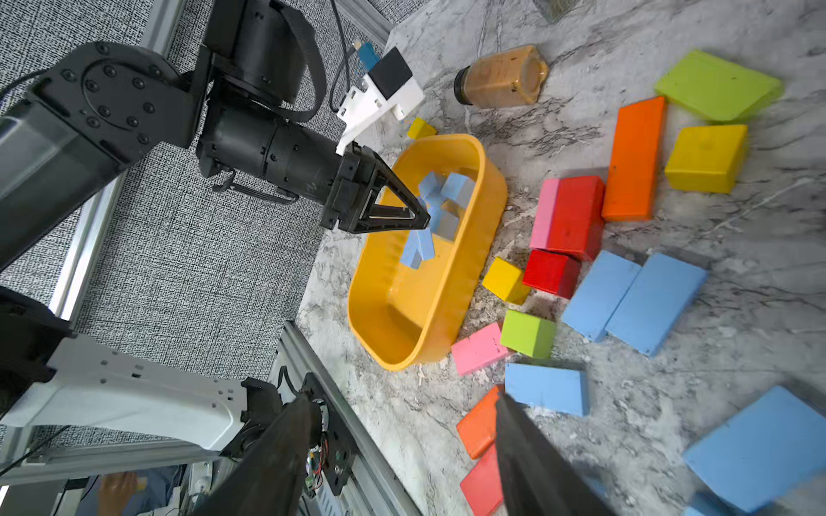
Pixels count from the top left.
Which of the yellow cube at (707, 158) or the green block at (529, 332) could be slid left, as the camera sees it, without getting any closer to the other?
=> The green block
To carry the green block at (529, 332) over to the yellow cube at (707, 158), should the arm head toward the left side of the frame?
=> No
